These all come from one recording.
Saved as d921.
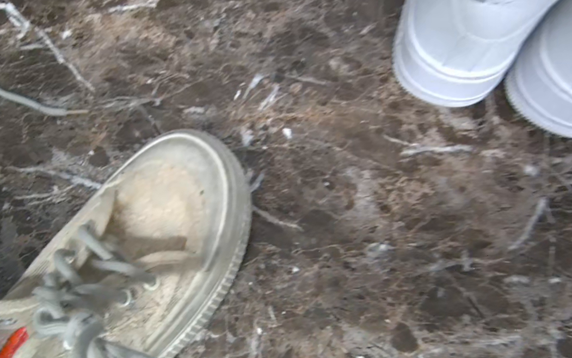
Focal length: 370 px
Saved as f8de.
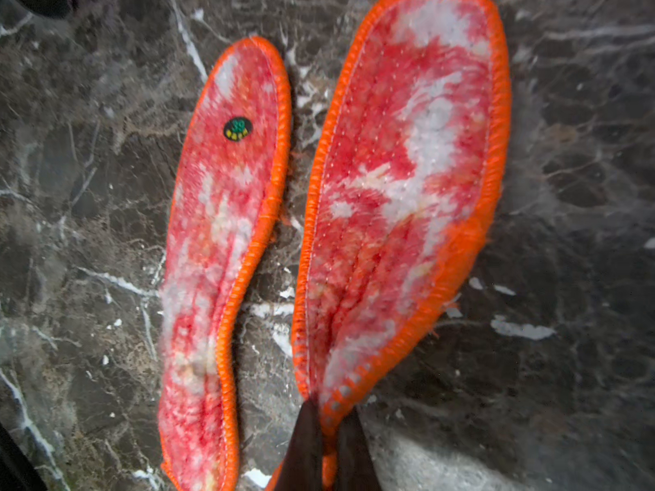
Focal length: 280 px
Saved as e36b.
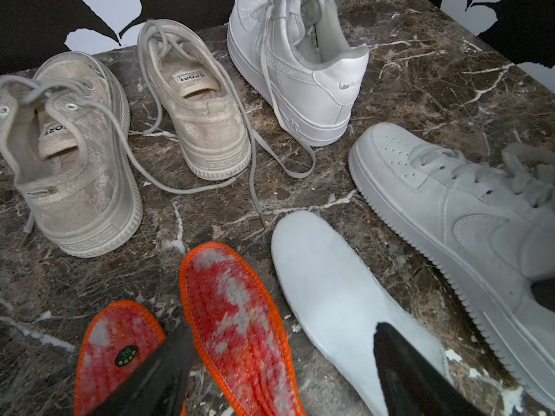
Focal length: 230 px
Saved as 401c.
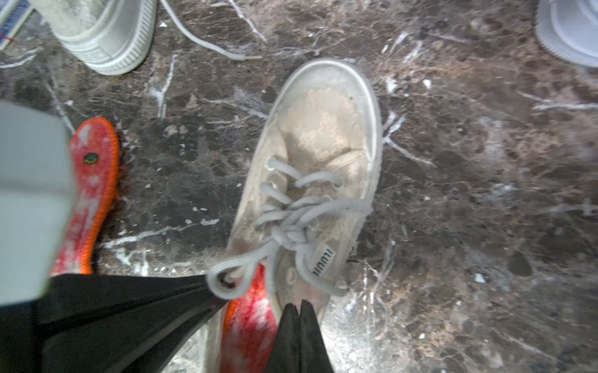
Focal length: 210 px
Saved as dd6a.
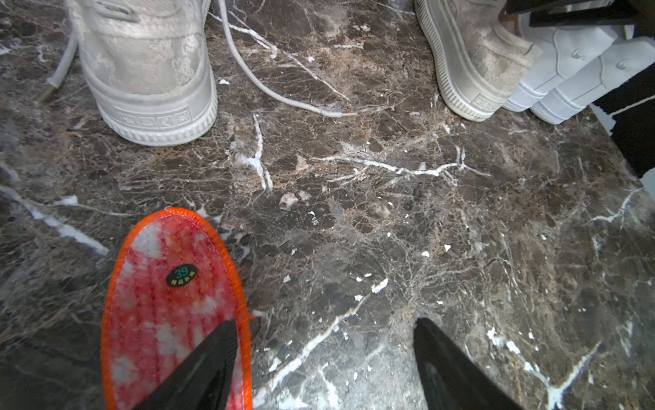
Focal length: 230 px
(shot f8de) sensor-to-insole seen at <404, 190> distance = 106 millimeters
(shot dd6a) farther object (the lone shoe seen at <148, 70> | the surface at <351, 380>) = The surface at <351, 380>
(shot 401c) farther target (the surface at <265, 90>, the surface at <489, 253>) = The surface at <265, 90>
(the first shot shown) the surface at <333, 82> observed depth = 296 millimeters
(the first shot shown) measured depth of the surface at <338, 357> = 226 millimeters
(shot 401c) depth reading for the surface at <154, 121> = 227 millimeters
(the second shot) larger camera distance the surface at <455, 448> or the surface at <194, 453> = The surface at <194, 453>
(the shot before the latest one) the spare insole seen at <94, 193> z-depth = 212 millimeters
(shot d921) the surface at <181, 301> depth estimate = 199 millimeters
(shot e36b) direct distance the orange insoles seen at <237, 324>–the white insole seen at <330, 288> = 90 millimeters
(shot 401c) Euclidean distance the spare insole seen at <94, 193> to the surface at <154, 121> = 90 millimeters
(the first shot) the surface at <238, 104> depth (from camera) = 290 millimeters
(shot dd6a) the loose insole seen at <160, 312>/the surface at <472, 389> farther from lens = The loose insole seen at <160, 312>
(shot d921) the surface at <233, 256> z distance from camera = 231 millimeters
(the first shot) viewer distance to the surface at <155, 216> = 218 millimeters
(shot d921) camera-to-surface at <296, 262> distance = 247 millimeters
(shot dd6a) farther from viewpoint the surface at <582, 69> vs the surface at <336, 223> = The surface at <582, 69>
